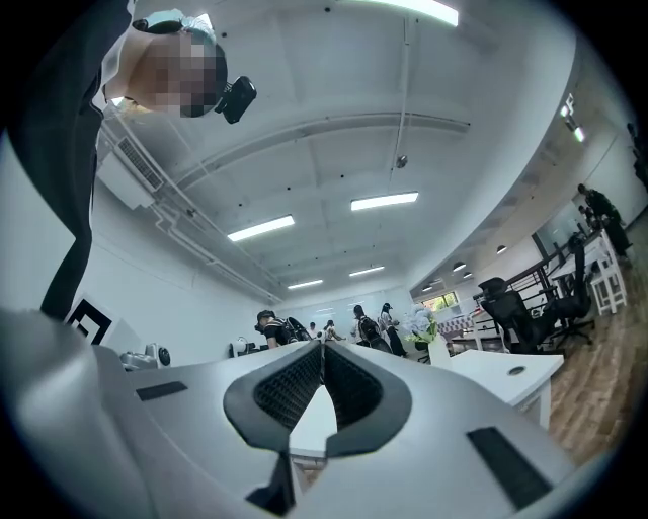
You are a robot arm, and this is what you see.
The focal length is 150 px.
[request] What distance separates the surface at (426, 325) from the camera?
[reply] about 43 centimeters
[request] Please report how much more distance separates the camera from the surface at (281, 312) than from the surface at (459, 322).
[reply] about 411 centimeters
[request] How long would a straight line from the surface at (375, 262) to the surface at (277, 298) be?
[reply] about 408 centimeters
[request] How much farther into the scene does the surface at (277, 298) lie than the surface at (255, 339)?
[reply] about 137 centimeters
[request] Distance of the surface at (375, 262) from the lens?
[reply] about 595 centimeters
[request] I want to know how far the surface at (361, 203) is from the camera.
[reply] about 227 centimeters
